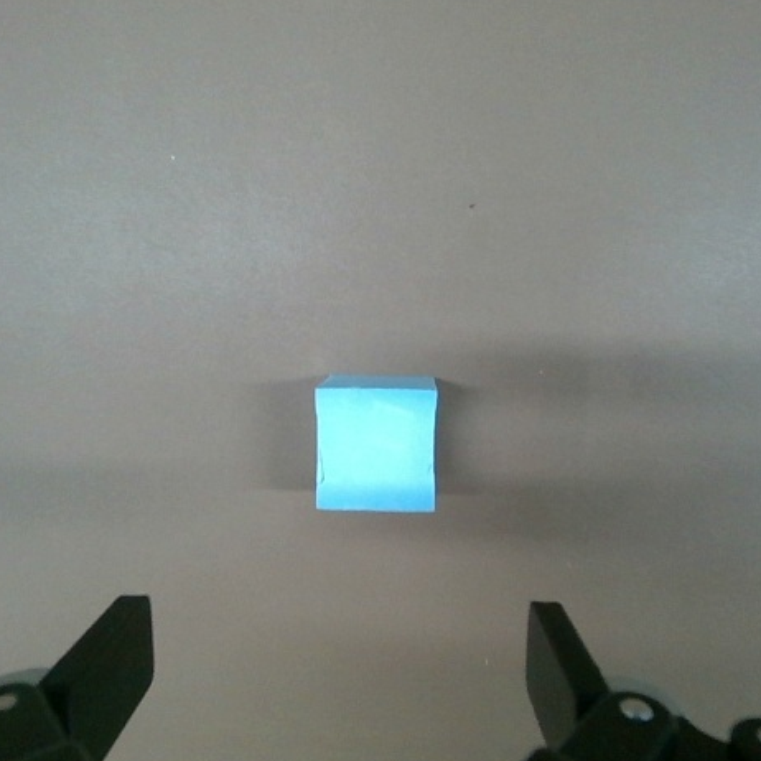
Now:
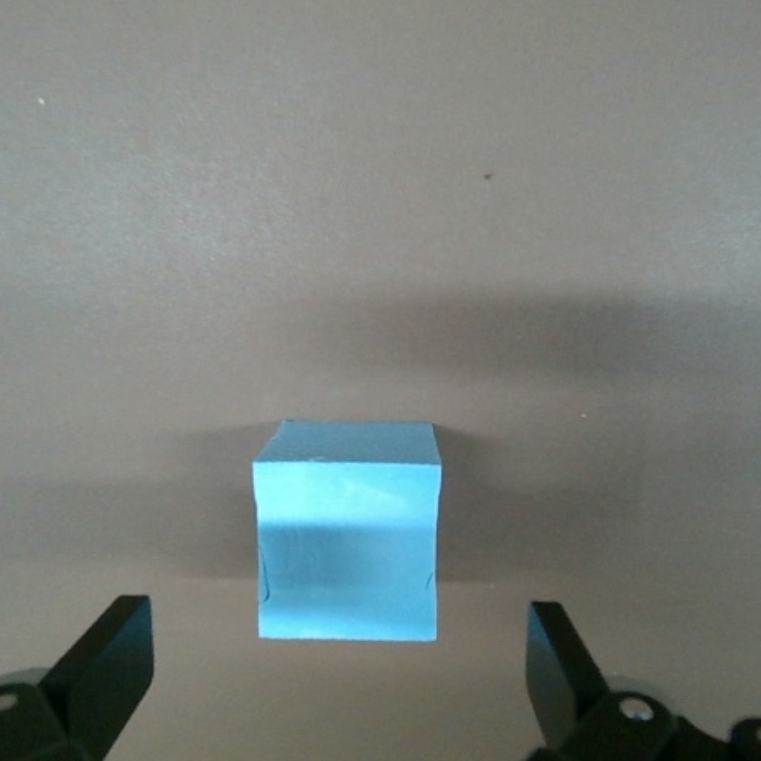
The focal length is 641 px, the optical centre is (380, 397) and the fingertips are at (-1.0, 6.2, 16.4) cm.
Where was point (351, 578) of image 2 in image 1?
[378, 468]
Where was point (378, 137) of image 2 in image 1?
[396, 179]
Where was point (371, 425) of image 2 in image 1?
[391, 376]
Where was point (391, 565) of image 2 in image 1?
[404, 459]
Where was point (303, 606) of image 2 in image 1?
[346, 488]
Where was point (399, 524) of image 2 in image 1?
[409, 429]
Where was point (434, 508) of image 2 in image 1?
[432, 418]
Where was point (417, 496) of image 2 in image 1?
[421, 410]
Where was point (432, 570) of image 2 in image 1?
[431, 463]
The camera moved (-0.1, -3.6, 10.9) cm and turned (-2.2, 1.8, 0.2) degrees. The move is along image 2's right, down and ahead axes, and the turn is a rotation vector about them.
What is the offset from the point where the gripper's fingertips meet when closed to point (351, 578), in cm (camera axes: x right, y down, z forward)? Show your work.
In image 1: (378, 468)
Lens distortion: small
Corrected for the turn = (378, 468) rotated by (2.2, -1.8, -0.2) degrees = (358, 443)
Shift in y = 443 − 578 = -135 px
Pixels from centre = 443 − 397 = 46 px
Depth = (focal length × move down − pixels from centre × move ahead) / shift = (641 × (-3.6) − 46 × 10.9) / (-135) = (-2307.6 − 501.4) / (-135) = -2809 / (-135) = 20.8 cm
Right of the camera = (x − centre x) × depth / focal length = (351 − 380) × 20.8 / 641 = -0.9 cm
Down from the camera = (y − centre y) × depth / focal length = (578 − 397) × 20.8 / 641 = 5.9 cm
From the fingertips = (right, down, depth) − fingertips = (-0.9, 5.9, 20.8) − (-1.0, 6.2, 16.4) = (0.1, -0.3, 4.4) cm
Would the fingertips close on that exact spot? no
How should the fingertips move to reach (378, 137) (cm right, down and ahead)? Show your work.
In image 1: (396, 179)
Lens distortion: small, but the parallax is too slight for a reliable depth
Estimated depth ≈ 23.6 cm
Right of the camera = (x − centre x) × depth / focal length = (378 − 380) × 23.6 / 641 = -0.1 cm
Down from the camera = (y − centre y) × depth / focal length = (137 − 397) × 23.6 / 641 = -9.6 cm
From the fingertips = (right, down, depth) − fingertips = (-0.1, -9.6, 23.6) − (-1.0, 6.2, 16.4) = (0.9, -15.8, 7.2) cm
Would the fingertips close on that exact spot? no
